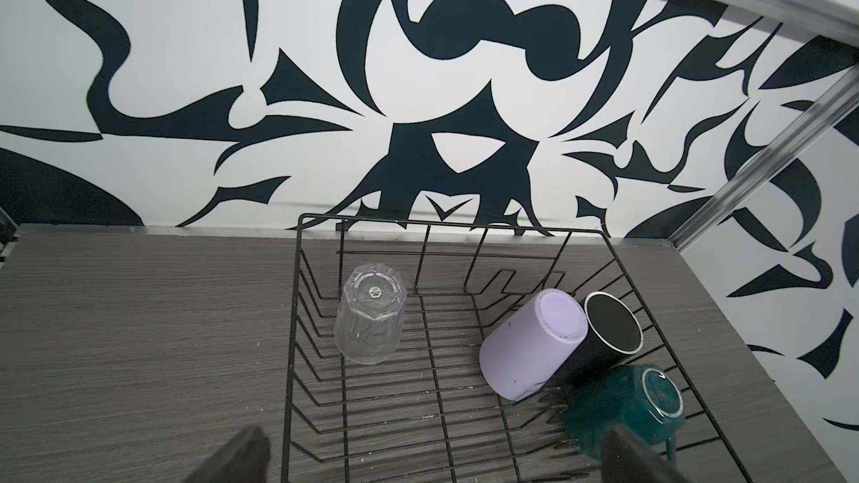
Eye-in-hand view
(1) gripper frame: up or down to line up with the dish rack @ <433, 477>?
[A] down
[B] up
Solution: A
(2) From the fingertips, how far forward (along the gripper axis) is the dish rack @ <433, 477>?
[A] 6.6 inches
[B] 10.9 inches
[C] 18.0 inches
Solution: A
